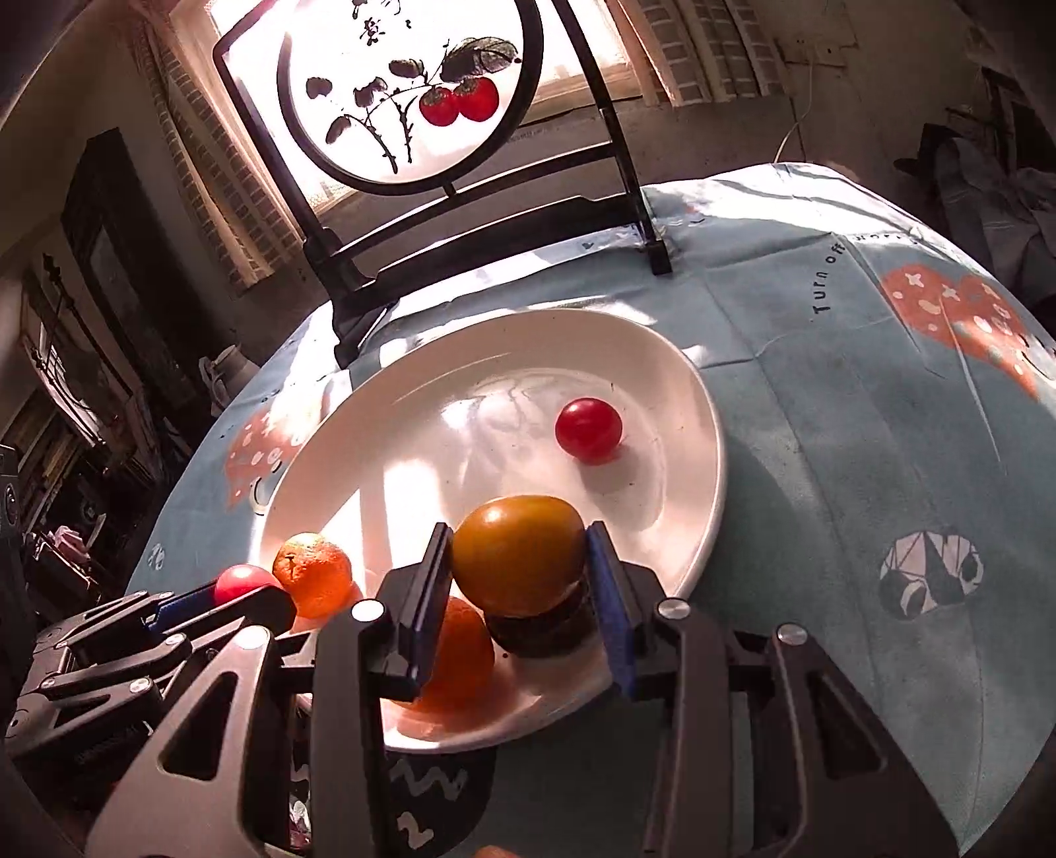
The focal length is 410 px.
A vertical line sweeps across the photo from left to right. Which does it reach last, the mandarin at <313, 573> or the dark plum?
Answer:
the dark plum
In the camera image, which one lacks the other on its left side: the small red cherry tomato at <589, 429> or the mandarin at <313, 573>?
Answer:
the mandarin
